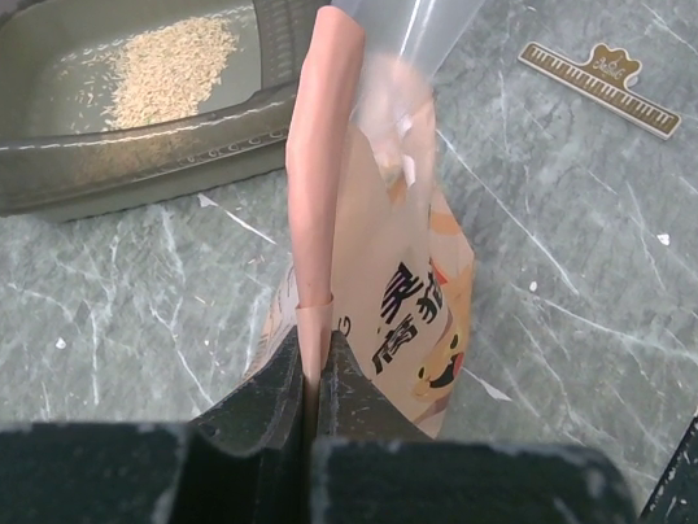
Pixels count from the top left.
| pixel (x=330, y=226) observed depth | 11.6 cm |
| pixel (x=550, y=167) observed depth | 43.0 cm |
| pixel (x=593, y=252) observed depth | 39.5 cm |
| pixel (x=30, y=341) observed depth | 43.9 cm |
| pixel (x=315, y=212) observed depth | 11.3 cm |
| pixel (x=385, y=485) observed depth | 3.2 cm |
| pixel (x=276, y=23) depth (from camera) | 44.3 cm |
